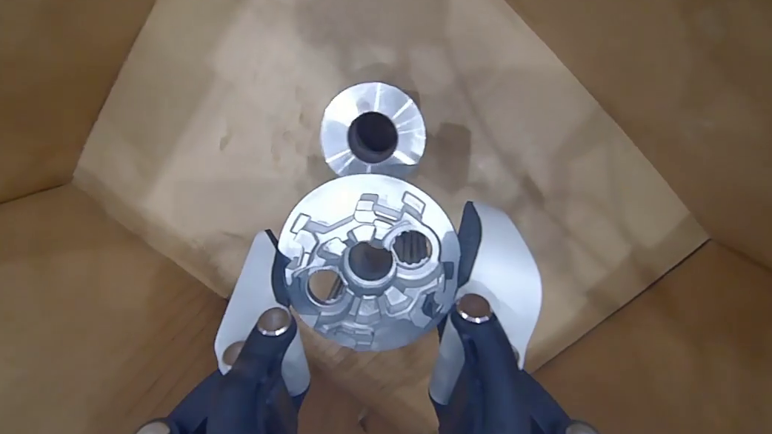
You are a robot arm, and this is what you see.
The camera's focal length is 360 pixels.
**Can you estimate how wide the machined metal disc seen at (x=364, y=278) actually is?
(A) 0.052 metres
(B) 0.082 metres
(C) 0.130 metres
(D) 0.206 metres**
A

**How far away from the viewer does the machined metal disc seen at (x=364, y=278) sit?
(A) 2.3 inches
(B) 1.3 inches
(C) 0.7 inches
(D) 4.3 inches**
D

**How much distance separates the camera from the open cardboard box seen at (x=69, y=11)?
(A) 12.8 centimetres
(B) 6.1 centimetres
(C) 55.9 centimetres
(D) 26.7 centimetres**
A

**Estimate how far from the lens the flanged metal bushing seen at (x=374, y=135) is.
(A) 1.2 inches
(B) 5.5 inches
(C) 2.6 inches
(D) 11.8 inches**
B

